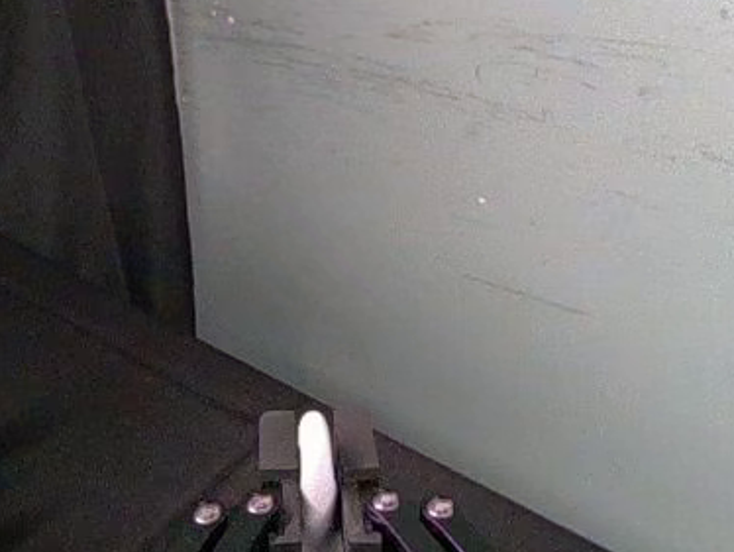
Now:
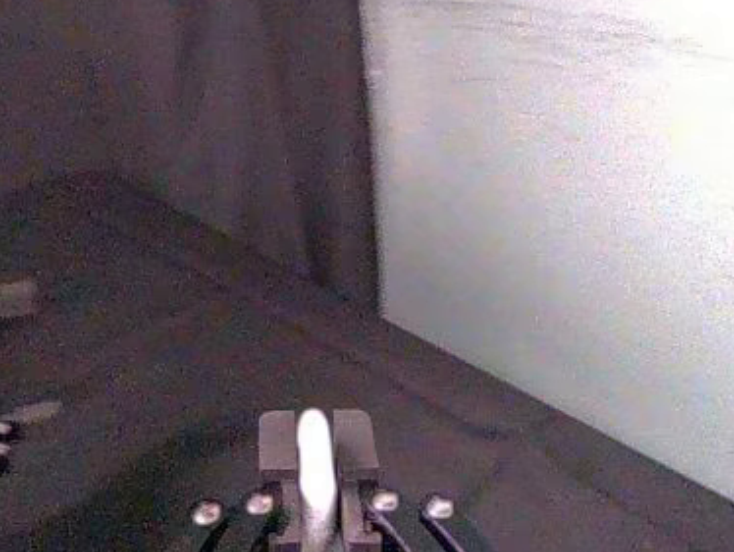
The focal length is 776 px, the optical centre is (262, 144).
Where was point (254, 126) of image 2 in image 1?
[70, 148]
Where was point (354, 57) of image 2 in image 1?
[163, 85]
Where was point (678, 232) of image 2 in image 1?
[430, 242]
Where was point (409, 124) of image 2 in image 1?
[214, 146]
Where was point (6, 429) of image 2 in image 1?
out of view
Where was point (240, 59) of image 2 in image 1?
[55, 85]
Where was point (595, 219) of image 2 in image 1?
[368, 231]
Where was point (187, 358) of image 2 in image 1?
out of view
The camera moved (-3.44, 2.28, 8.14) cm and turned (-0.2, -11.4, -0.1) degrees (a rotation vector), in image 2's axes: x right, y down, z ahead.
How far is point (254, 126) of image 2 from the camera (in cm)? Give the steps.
Same point in image 1: (70, 148)
Lens distortion: small
With the camera's turn undone = (70, 148) rotated by (0.2, 11.4, 0.1) degrees = (228, 145)
Shift in x = 228 - 254 = -26 px
Pixels from centre = 228 - 262 = -34 px
Depth = (focal length × move right - pixels from centre × move ahead) / shift = (776 × (-3.44) - (-34) × 8.14) / (-26) = (-2669.44 - (-276.76)) / (-26) = -2392.68 / (-26) = 92.0 cm
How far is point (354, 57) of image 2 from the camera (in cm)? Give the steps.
Same point in image 1: (163, 85)
Lens distortion: small
With the camera's turn undone = (163, 85) rotated by (0.2, 11.4, 0.1) degrees = (318, 83)
Shift in x = 318 - 354 = -36 px
Pixels from centre = 318 - 262 = 56 px
Depth = (focal length × move right - pixels from centre × move ahead) / shift = (776 × (-3.44) - 56 × 8.14) / (-36) = (-2669.44 - 455.84) / (-36) = -3125.28 / (-36) = 86.8 cm
